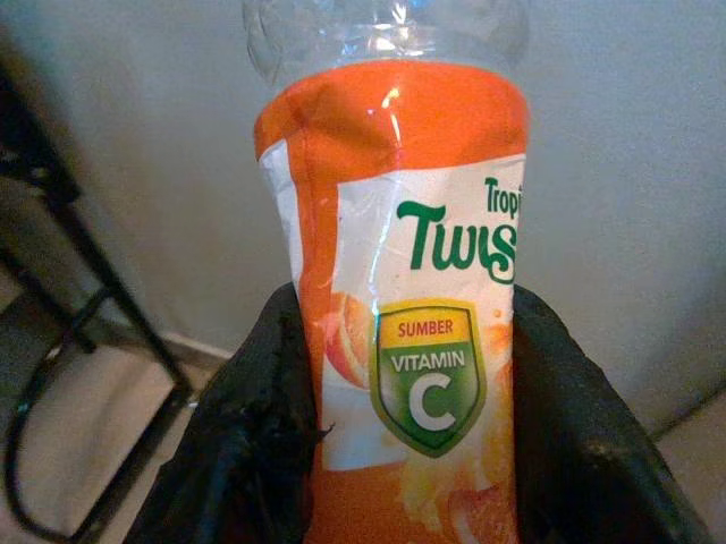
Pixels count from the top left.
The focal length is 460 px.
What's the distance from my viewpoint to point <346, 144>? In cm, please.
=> 7.0 centimetres.
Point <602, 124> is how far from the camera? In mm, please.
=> 321 millimetres.
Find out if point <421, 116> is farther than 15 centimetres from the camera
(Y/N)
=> N.
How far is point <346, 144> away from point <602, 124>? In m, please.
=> 0.315 metres.
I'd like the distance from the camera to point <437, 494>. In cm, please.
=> 6.8 centimetres.
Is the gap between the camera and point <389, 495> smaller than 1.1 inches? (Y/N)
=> N.
